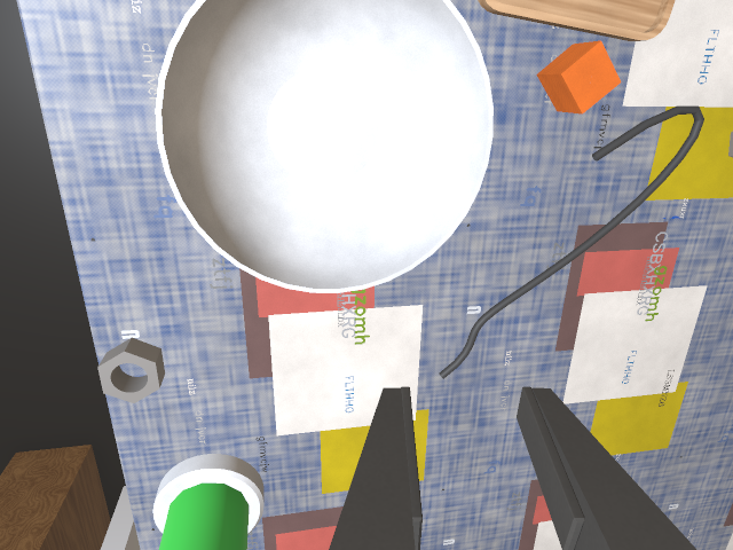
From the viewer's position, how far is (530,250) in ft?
1.279

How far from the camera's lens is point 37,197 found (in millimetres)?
1141

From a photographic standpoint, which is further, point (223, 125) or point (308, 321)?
point (308, 321)

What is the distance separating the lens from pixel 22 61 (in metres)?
1.037

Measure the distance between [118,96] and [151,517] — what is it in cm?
34.7

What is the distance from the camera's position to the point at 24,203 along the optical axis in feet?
3.744

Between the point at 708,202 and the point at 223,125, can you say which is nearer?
the point at 223,125

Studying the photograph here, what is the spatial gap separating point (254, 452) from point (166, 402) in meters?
0.087

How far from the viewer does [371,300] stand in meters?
0.381

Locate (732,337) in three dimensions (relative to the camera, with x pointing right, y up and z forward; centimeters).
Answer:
(35.6, -6.1, 46.6)

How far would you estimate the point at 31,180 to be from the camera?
1126 millimetres

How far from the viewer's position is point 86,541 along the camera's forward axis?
1.338 meters

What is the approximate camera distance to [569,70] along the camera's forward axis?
0.309 meters

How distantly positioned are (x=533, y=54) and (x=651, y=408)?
366 millimetres

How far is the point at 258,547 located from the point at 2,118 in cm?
111.6

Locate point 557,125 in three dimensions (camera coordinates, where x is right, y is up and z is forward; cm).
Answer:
(14.1, 11.1, 35.5)

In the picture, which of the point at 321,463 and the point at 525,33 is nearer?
the point at 525,33

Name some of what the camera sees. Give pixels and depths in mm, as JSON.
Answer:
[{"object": "bowl", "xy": [324, 134], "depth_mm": 323}, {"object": "nut", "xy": [126, 382], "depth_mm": 359}, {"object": "block", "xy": [578, 77], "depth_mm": 312}]
